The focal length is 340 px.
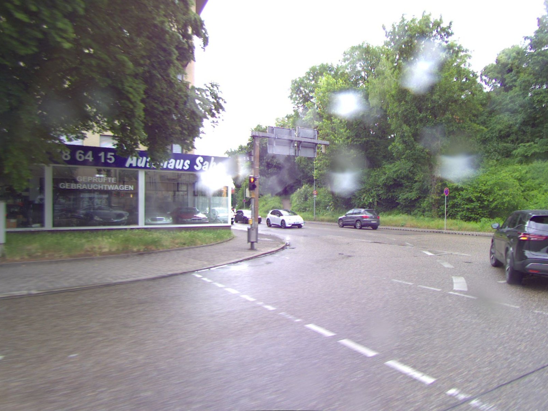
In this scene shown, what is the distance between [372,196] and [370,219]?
11.9m

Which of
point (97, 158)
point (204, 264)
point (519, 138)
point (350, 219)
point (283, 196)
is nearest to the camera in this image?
point (204, 264)

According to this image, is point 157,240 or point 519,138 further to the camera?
point 519,138

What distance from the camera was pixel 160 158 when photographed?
14.7 meters

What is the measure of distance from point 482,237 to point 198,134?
15.9 m

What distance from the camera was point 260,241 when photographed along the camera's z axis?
15.0 meters

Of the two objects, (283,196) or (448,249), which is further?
(283,196)

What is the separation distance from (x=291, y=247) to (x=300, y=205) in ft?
120

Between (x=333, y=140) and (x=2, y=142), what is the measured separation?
108 ft

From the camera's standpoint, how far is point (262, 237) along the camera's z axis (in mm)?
16876

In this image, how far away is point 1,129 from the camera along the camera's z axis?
1079cm

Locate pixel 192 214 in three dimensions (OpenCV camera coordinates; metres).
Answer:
(-4.72, 0.50, 19.71)

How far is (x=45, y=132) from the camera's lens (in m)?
11.6

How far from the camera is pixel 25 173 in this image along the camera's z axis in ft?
29.2

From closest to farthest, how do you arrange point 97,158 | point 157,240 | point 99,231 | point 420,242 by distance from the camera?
point 157,240 < point 99,231 < point 420,242 < point 97,158

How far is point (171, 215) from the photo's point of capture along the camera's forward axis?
21.0m

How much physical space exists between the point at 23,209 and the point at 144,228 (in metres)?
8.40

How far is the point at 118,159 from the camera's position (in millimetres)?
17323

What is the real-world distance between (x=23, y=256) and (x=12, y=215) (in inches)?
326

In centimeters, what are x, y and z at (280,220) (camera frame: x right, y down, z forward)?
(57, 124, 2822)

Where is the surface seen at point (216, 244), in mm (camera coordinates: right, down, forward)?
(-2232, 1467, 13354)

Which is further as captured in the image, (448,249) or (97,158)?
(97,158)

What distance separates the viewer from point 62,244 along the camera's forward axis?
1008 centimetres
